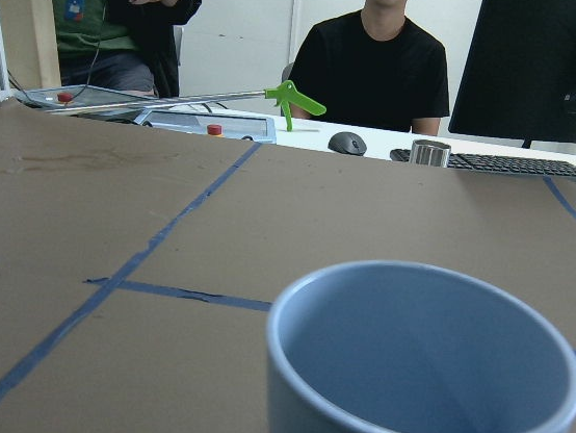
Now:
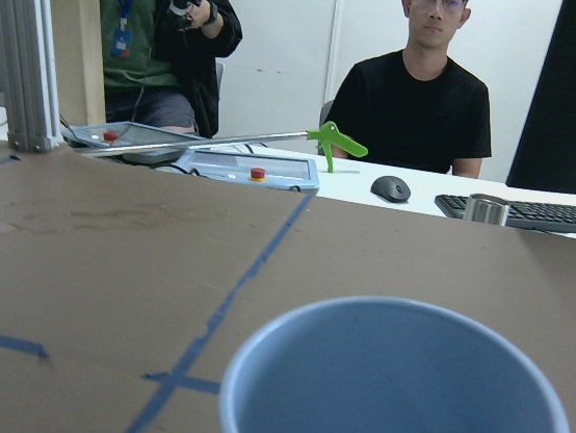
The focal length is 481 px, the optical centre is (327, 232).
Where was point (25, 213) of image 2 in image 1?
out of view
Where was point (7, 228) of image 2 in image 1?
out of view
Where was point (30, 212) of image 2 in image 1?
out of view
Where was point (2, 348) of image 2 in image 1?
out of view
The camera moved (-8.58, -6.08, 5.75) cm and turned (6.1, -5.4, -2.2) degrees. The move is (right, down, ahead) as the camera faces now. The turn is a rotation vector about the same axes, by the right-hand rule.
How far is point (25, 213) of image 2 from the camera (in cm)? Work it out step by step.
In image 1: out of view, so can't triangulate
Depth by eye ≈ 56.9 cm
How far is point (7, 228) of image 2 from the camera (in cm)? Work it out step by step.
In image 1: out of view, so can't triangulate
Depth by eye ≈ 52.5 cm
